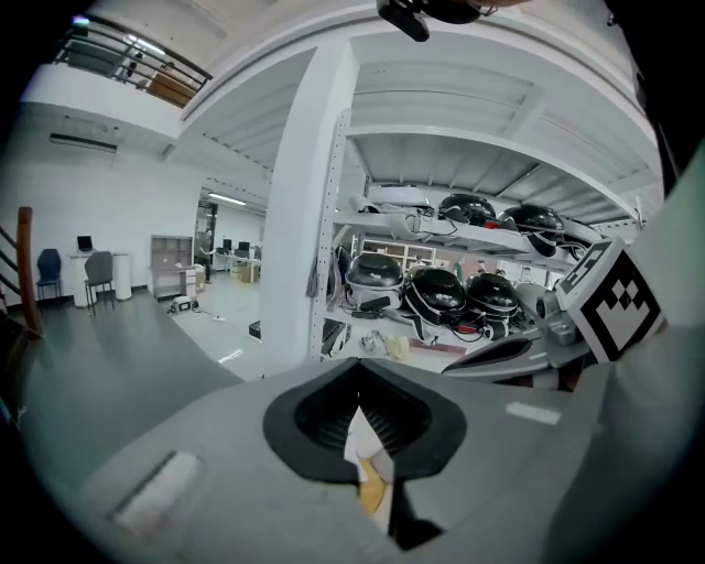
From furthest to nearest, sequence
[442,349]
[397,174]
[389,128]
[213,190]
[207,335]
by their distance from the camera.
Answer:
[213,190]
[207,335]
[442,349]
[397,174]
[389,128]

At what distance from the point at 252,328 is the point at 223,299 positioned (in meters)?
2.747

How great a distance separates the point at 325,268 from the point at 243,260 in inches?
182.07

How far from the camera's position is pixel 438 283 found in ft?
2.309

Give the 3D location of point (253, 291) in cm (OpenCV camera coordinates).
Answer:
(-251.0, 30.0, 379.5)

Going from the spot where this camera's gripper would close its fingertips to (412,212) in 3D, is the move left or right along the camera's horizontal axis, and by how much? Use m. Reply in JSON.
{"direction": "right", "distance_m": 0.232}

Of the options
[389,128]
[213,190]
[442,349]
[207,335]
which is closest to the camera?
[389,128]

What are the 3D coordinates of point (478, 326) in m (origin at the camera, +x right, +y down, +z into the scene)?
(0.503, 0.191, 0.567)

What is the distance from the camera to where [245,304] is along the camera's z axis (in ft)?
9.563

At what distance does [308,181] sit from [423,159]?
2.053 feet

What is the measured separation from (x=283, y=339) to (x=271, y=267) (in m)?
0.333

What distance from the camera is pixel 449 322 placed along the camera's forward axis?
0.595 metres

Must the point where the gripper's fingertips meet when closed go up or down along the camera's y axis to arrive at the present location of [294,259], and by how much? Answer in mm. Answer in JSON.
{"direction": "up", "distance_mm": 133}

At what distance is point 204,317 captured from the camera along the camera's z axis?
207.0 centimetres

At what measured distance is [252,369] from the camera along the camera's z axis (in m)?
1.406

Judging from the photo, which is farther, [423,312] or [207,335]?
[207,335]

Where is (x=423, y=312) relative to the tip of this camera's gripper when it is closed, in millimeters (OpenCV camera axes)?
(282, 84, 546)

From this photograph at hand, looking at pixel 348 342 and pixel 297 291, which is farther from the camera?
pixel 348 342

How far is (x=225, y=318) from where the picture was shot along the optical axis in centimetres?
222.8

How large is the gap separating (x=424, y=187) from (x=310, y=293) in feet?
3.412

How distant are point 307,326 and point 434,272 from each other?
2.192 ft

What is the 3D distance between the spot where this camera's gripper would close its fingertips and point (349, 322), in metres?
0.595

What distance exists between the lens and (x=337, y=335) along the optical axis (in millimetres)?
1284

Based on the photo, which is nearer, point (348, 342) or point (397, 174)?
point (397, 174)

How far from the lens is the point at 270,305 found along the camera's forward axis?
697 millimetres

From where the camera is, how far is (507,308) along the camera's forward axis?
593 millimetres

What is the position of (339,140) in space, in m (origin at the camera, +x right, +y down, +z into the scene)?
(-0.064, -0.628, 0.619)
